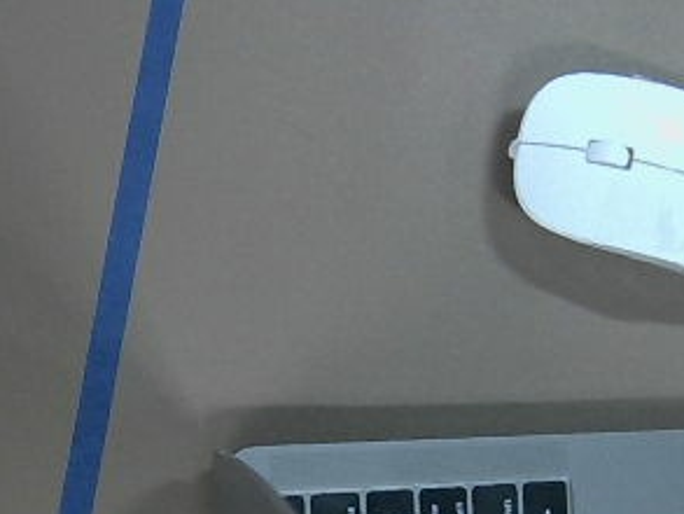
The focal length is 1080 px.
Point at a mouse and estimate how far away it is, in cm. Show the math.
Pixel: (643, 169)
Opposite edges: (632, 255), (681, 89)
Size in pixels = sqrt((681 - 632)^2 + (255 - 89)^2) = 173 px
Real size ≈ 6.0 cm
Depth = focal length * real size / size in pixels = 1080 * 6.0 / 173 = 37.5 cm
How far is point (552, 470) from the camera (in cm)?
33.9
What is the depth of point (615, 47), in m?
0.38
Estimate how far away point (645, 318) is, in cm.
38.4
